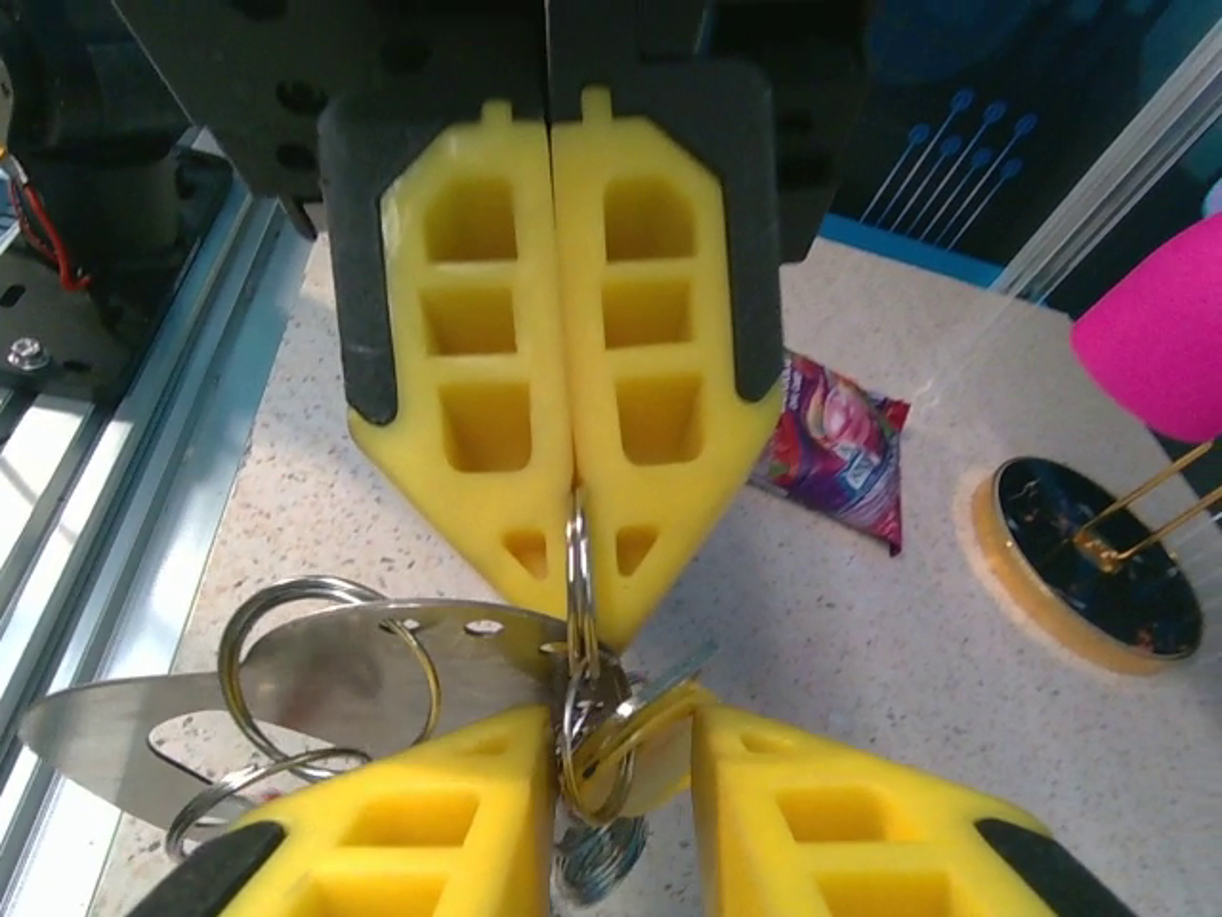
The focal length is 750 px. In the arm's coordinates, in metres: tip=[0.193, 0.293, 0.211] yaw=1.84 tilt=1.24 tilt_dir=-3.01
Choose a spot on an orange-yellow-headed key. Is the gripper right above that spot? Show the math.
Orange-yellow-headed key: at (657, 730)
Where the gripper would land: (625, 743)
Error right in the picture ≈ 0.003 m
Error up in the picture ≈ 0.001 m
Picture right, in the arm's axes = (cos(yaw), sin(yaw)) = (cos(1.84), sin(1.84)) = (-0.266, 0.964)
Picture up, in the arm's axes = (-sin(yaw), cos(yaw)) = (-0.964, -0.266)
Move = error right × picture right + error up × picture up = 0.003 × (-0.266, 0.964) + 0.001 × (-0.964, -0.266) = (-0.002, 0.003) m
Goal = tip + move = (0.193, 0.293) + (-0.002, 0.003) = (0.191, 0.296) m
Distance to move = √((-0.002)² + 0.003²) = 0.004 m
Lined up (within 0.02 m)? 0.004 < 0.02, so yes
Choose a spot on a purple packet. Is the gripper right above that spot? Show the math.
Purple packet: at (842, 447)
Where the gripper would land: (625, 743)
Error right in the picture ≈ 0.202 m
Error up in the picture ≈ 0.268 m
Picture right, in the arm's axes = (cos(yaw), sin(yaw)) = (cos(1.84), sin(1.84)) = (-0.266, 0.964)
Picture up, in the arm's axes = (-sin(yaw), cos(yaw)) = (-0.964, -0.266)
Move = error right × picture right + error up × picture up = 0.202 × (-0.266, 0.964) + 0.268 × (-0.964, -0.266) = (-0.312, 0.123) m
Goal = tip + move = (0.193, 0.293) + (-0.312, 0.123) = (-0.119, 0.416) m
Distance to move = √((-0.312)² + 0.123²) = 0.335 m
Lined up (within 0.02 m)? 0.335 ≥ 0.02, so no
